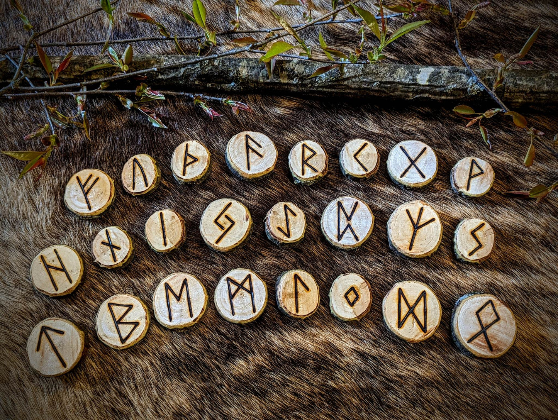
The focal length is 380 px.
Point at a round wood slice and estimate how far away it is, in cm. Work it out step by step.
Pixel: (483, 326)
Endpoints: (457, 302), (509, 349)
Size in pixels = √((509 − 457)² + (349 − 302)²) = 70 px
Actual size ≈ 3.7 cm
Distance from the camera = focal length × actual size / size in pixels = 380 × 3.7 / 70 = 20.1 cm
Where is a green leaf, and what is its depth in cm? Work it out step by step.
Pixel: (406, 30)
Endpoints: (385, 42), (429, 21)
Size in pixels = √((429 − 385)² + (42 − 21)²) = 49 px
Actual size ≈ 2.5 cm
Distance from the camera = focal length × actual size / size in pixels = 380 × 2.5 / 49 = 19.4 cm
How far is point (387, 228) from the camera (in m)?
0.217
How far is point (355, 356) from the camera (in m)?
0.204
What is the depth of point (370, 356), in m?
0.204
